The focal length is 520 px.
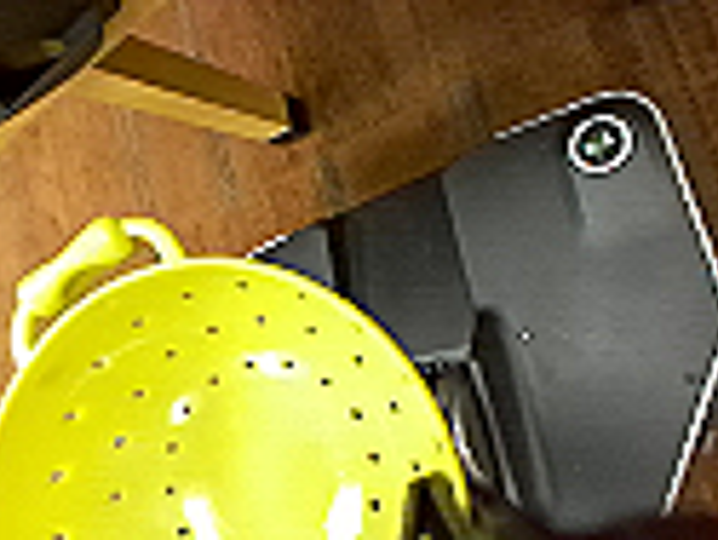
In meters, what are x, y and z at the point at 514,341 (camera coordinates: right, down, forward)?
(0.162, 0.075, 0.540)

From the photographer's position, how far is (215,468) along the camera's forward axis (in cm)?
15.7

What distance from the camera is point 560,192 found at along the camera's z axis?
51.8 centimetres

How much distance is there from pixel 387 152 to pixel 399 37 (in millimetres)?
205

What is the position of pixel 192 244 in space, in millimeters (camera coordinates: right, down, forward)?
(-414, -64, 1296)

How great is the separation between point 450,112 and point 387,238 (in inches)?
12.54

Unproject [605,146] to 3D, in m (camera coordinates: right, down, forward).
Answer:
(0.235, -0.118, 0.489)

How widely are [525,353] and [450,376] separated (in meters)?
0.08

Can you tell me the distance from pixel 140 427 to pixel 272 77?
3.541 ft

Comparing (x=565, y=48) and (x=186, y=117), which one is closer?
(x=565, y=48)

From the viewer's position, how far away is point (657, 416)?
45.5 cm

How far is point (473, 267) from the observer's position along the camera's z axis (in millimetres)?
570

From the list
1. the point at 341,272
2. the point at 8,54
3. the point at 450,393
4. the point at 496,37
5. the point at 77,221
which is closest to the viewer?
the point at 8,54

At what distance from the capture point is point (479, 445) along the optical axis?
0.49 meters

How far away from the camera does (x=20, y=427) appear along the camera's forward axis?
0.443 ft

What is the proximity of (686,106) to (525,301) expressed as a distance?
0.39 m

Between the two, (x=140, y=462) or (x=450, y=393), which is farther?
(x=450, y=393)

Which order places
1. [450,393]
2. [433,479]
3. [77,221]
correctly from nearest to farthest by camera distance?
[433,479] → [450,393] → [77,221]

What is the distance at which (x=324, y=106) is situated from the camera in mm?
1042

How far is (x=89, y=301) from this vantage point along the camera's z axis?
5.20 inches

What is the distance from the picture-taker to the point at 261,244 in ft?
3.80

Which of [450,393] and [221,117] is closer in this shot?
[450,393]

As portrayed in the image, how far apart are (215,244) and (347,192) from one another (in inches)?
16.15
